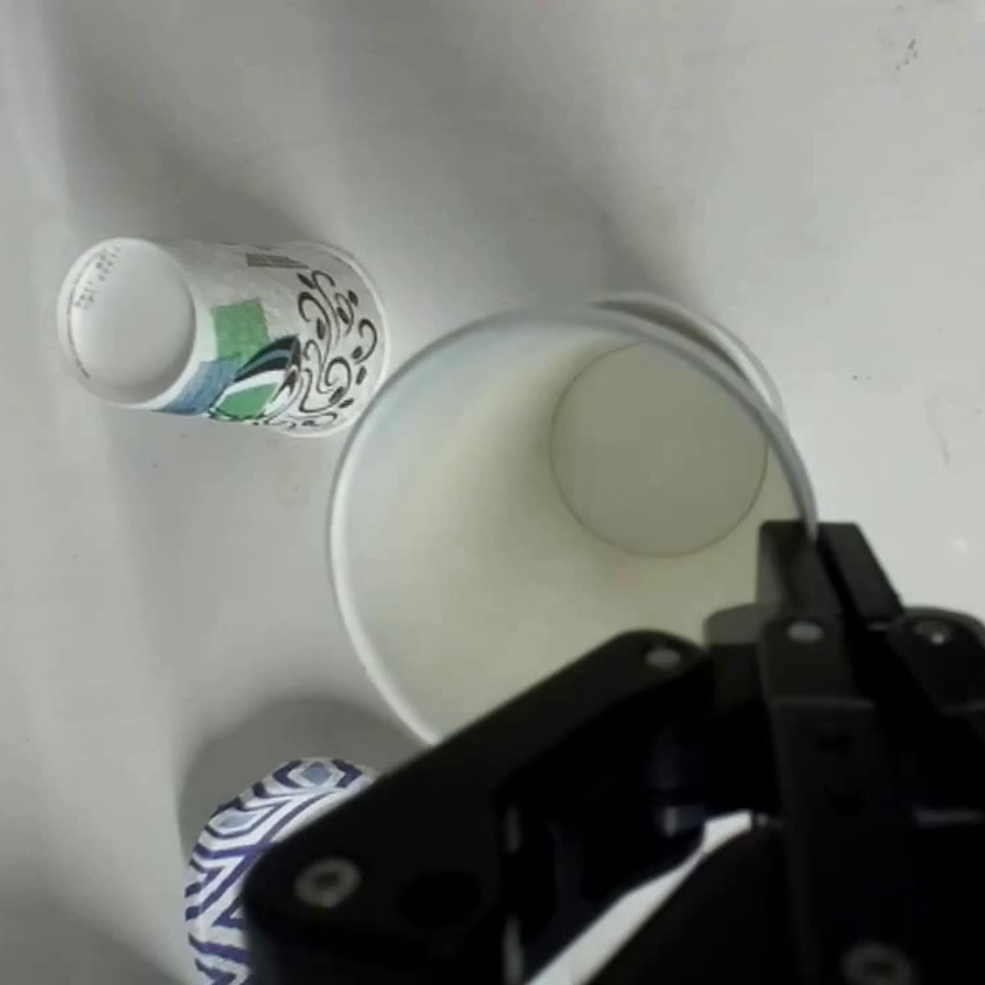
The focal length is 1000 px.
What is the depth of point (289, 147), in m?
0.454
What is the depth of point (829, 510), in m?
0.415
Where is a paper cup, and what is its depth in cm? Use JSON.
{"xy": [212, 330], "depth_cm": 35.3}
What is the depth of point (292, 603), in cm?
47.8
